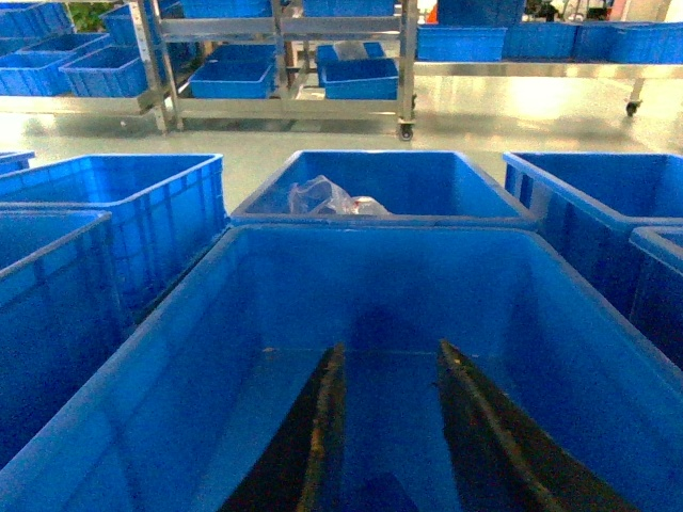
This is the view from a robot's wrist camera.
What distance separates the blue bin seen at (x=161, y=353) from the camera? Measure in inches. 11.0 inches.
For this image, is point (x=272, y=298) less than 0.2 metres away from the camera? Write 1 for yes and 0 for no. 0
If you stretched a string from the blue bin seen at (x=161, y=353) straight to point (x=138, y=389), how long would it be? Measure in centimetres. 3.3 centimetres.
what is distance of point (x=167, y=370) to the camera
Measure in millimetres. 287 millimetres.
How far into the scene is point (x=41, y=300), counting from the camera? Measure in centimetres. 39.8 centimetres.
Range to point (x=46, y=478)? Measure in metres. 0.181 metres.
